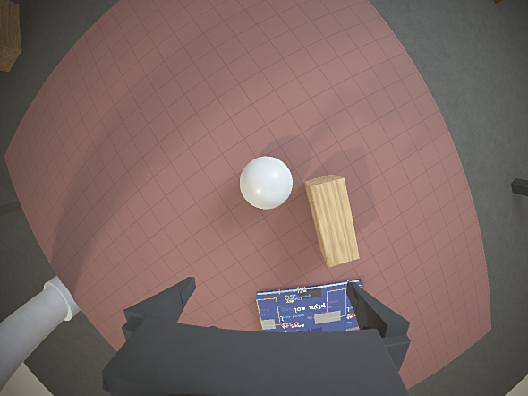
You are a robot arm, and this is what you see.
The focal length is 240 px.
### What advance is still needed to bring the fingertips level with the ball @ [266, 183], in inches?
About 3.3in.

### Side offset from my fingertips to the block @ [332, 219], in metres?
0.057m to the right.

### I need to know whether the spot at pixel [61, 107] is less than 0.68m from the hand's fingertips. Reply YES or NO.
YES.

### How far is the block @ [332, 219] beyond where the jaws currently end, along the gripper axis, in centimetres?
About 8.9cm.

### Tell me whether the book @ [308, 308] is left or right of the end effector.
Right.

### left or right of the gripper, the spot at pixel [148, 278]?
Left.

